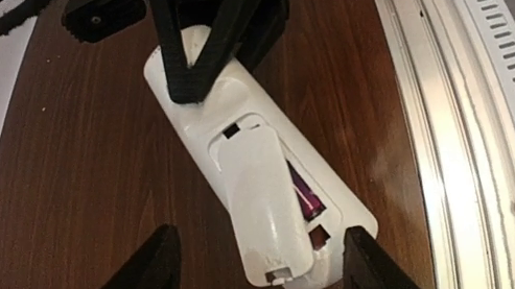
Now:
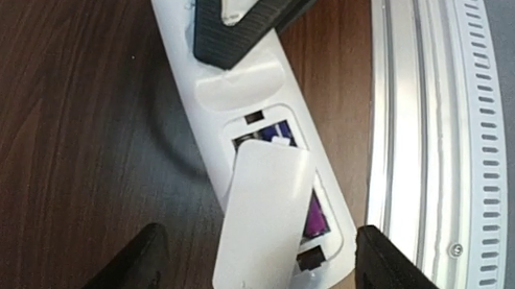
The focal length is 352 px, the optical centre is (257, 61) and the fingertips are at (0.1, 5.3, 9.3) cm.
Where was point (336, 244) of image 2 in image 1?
[336, 220]
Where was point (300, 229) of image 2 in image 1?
[293, 211]
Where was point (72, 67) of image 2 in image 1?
[167, 158]
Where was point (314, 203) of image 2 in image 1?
[303, 186]
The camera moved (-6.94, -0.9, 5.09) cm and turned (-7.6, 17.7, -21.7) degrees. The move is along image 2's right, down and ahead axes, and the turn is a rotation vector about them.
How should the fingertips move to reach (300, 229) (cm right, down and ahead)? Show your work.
In image 1: (293, 211)
Lens distortion: noticeable, but triangulation still works here
Without the rotation = (293, 211) rotated by (7.6, -17.7, 21.7) degrees = (137, 146)
Shift in x = 137 - 300 = -163 px
Pixels from centre = 137 - 257 = -120 px
Depth = (focal length * move right - pixels from centre * move ahead) / shift = (352 * (-6.94) - (-120) * 5.09) / (-163) = (-2442.88 - (-610.8)) / (-163) = -1832.08 / (-163) = 11.2 cm
Right of the camera: about 1.5 cm
Down from the camera: about 5.8 cm
From the fingertips = (right, down, depth) - fingertips = (1.5, 5.8, 11.2) - (0.1, 5.3, 9.3) = (1.4, 0.5, 1.9) cm
Between the fingers? no
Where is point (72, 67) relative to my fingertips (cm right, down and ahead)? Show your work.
In image 1: (167, 158)
Lens distortion: too large to triangulate
Estimated depth: about 27.1 cm
Right of the camera: about -15.7 cm
Down from the camera: about 0.5 cm
From the fingertips = (right, down, depth) - fingertips = (-15.7, 0.5, 27.1) - (0.1, 5.3, 9.3) = (-15.8, -4.8, 17.8) cm
Between the fingers? no
